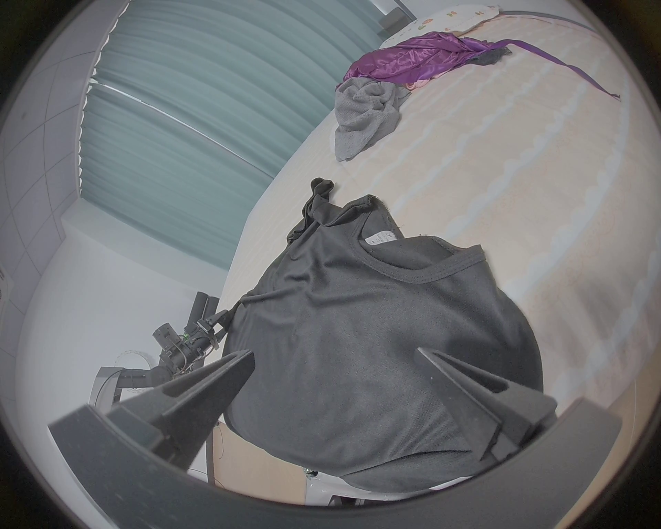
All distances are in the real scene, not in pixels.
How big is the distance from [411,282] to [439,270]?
0.094 feet

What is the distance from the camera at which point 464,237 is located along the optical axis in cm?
13.6

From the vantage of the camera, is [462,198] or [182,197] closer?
[462,198]

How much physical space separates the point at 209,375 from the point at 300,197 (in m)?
0.527

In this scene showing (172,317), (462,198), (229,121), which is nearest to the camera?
(462,198)

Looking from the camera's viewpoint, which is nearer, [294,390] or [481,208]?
[481,208]

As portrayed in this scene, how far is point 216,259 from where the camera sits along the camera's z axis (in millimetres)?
2300

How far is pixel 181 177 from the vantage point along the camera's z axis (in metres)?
1.367

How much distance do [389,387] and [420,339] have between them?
4.8 cm

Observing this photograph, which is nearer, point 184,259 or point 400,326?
point 400,326

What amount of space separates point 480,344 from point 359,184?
28.8cm

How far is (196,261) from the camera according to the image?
7.156 ft

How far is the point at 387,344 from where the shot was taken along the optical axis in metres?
0.148

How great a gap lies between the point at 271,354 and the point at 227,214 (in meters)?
1.990

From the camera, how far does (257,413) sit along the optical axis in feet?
0.776

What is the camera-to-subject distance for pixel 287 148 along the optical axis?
53.73 inches

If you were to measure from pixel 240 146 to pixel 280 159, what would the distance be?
372mm

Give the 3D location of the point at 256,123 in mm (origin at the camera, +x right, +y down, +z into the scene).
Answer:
(-602, -1149, 1160)

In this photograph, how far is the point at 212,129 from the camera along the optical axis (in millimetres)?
1111

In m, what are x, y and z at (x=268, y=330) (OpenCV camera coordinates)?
(-0.117, 0.125, 0.317)

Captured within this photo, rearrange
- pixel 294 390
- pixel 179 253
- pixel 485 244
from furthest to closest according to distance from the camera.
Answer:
pixel 179 253
pixel 294 390
pixel 485 244

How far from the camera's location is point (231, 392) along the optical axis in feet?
0.218

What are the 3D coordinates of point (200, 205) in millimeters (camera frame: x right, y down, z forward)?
(-1425, -649, 1647)
